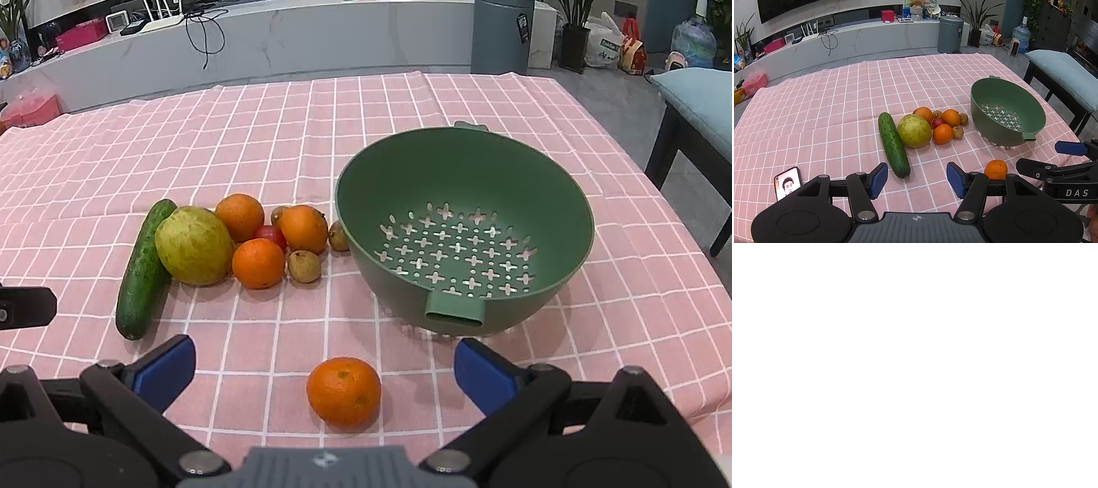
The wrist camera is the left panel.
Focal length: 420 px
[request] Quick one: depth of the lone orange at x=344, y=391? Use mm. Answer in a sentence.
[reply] The distance between the lens and the lone orange at x=344, y=391 is 241 millimeters.
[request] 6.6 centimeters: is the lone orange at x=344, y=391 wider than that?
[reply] no
